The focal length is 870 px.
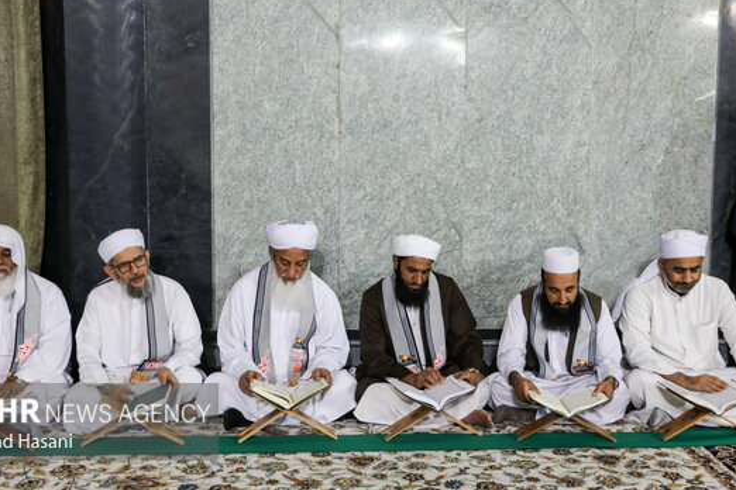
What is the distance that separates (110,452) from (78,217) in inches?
70.8

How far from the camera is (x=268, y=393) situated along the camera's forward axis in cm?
392

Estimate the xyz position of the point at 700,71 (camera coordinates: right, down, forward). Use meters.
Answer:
(2.08, -1.09, 5.52)

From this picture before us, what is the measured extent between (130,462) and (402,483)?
1.20 m

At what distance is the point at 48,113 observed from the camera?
18.2ft

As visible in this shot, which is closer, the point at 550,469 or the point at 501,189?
the point at 550,469

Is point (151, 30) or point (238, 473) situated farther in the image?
point (151, 30)

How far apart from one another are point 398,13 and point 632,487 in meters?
3.13

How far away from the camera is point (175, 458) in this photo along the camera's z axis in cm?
385

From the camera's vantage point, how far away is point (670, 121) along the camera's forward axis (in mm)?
5544

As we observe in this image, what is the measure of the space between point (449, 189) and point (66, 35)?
2481 millimetres

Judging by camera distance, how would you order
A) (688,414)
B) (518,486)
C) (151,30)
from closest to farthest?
1. (518,486)
2. (688,414)
3. (151,30)

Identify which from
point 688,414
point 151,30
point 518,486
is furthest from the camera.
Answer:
point 151,30

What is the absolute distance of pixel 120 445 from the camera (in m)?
4.01

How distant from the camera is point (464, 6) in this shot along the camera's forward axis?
17.7 ft

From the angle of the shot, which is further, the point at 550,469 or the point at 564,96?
the point at 564,96

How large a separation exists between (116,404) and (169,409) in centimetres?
26

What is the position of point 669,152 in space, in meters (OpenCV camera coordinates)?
(1.90, -0.58, 5.56)

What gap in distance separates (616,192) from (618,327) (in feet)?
2.90

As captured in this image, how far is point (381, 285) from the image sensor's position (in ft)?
16.0

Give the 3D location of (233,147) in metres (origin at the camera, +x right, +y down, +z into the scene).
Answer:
(-0.83, -0.61, 5.36)

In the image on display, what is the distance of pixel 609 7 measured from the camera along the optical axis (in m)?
5.44

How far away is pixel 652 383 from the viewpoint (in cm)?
452
